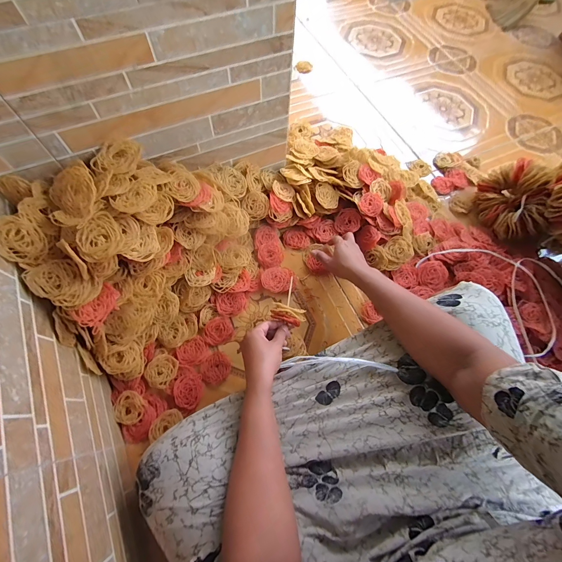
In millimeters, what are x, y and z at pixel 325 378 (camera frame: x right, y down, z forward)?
(72, 156, 462)

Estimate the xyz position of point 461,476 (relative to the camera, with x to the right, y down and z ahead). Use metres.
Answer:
(0.236, 0.256, 0.376)

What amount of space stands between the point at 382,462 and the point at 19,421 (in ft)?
1.457

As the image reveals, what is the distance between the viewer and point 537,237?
63.9 centimetres

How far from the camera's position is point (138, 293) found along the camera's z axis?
452 mm

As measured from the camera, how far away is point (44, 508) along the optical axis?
0.299m

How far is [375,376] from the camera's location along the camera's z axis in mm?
446

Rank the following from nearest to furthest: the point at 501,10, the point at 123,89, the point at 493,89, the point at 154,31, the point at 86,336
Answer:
1. the point at 154,31
2. the point at 123,89
3. the point at 86,336
4. the point at 493,89
5. the point at 501,10

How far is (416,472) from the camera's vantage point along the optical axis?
384 mm

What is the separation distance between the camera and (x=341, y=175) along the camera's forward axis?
67.9 centimetres

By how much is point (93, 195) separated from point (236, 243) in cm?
28.8

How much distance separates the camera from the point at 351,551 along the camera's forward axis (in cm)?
35.4

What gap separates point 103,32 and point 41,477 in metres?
0.513

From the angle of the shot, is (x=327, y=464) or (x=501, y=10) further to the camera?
(x=501, y=10)

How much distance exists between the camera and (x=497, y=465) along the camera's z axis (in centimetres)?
36.8

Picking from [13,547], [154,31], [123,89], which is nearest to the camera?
[13,547]

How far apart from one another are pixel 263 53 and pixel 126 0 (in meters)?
0.191

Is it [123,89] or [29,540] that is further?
[123,89]

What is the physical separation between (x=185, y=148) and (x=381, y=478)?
0.609 m

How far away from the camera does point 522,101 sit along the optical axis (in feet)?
3.027

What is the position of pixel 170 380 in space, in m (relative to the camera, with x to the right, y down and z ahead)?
(-0.204, 0.184, 0.532)

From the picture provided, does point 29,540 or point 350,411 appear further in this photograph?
point 350,411

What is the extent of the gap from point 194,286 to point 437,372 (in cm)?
43.2
